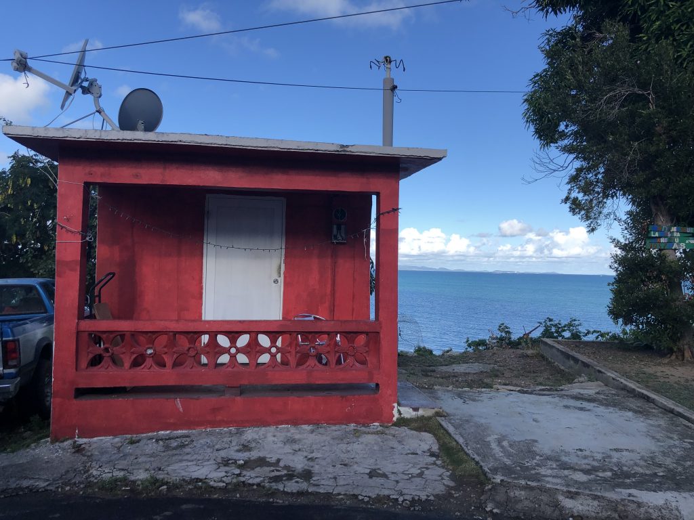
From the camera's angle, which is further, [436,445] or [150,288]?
[150,288]

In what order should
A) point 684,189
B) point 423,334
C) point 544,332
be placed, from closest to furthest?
point 684,189
point 544,332
point 423,334

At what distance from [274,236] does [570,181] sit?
20.2 ft

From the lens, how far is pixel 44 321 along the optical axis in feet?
21.0

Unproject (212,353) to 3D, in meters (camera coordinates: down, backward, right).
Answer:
(0.97, -5.45, -1.39)

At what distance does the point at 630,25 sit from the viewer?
9.98 m

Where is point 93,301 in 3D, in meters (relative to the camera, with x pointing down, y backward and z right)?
(0.49, -6.23, -2.98)

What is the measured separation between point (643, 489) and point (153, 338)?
4.56m

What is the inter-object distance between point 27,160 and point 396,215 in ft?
39.5

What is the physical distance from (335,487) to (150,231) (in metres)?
4.05

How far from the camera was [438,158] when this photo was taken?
5.54m

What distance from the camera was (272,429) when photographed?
536cm

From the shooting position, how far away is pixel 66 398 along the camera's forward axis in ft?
17.0

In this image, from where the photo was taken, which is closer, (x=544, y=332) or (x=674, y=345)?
(x=674, y=345)

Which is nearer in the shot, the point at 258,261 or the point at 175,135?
the point at 175,135

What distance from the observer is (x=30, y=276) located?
1442 centimetres

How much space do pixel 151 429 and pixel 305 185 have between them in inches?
115

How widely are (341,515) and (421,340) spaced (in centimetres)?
2359

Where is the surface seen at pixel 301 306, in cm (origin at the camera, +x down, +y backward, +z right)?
(61, -692, -60)

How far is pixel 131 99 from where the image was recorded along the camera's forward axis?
641 cm

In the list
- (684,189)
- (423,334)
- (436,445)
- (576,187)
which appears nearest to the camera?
(436,445)

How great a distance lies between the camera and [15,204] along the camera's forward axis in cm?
1327

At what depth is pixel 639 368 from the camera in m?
8.76
